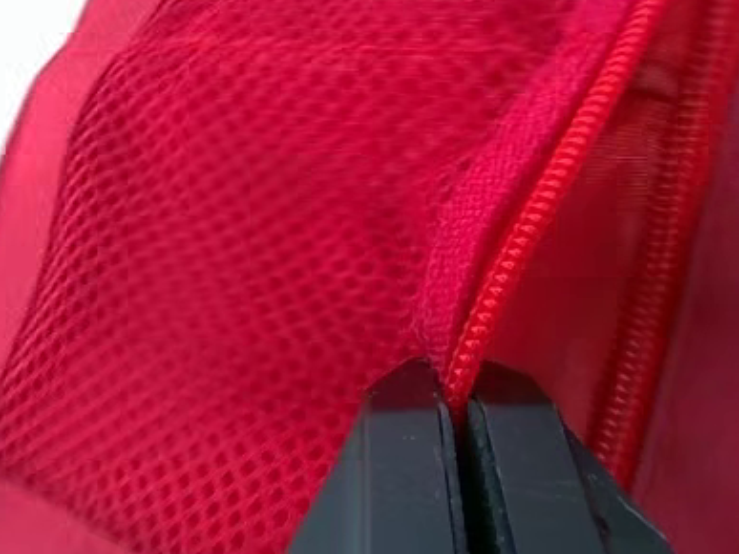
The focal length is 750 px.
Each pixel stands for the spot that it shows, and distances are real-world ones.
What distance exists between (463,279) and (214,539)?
6.0cm

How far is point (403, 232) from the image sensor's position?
0.12 meters

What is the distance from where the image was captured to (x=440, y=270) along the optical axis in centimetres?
10.0

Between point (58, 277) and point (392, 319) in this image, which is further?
point (58, 277)

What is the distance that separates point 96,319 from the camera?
0.460ft

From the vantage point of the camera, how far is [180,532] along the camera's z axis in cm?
11.9

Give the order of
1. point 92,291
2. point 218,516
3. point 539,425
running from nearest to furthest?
point 539,425 < point 218,516 < point 92,291

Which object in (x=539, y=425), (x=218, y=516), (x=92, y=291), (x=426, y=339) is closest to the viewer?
(x=539, y=425)

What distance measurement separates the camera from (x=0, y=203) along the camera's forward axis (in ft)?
0.56

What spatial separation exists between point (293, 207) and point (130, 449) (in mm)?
50

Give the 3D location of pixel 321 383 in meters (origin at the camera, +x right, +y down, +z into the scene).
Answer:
(-0.007, 0.017, 0.119)

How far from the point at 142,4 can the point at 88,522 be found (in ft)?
0.36

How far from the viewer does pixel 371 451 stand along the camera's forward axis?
6.9 centimetres

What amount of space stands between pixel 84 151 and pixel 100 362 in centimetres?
4.3

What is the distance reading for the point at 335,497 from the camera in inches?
2.60

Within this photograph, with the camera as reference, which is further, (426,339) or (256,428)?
(256,428)

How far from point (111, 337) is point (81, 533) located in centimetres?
3.5

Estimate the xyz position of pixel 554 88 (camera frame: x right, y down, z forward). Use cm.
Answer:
(2.5, -2.5, 10.3)

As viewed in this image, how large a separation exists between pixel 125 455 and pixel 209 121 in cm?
6.1

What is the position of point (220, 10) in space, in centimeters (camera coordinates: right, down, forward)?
(-2.9, -5.3, 15.1)

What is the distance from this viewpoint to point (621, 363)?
0.370ft

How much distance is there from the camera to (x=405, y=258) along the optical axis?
0.391ft
